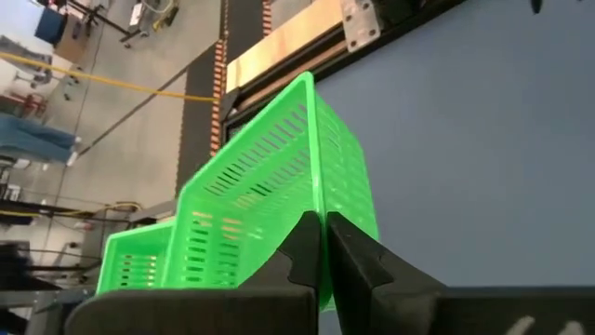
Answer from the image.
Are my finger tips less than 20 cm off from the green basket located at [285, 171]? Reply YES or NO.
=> YES
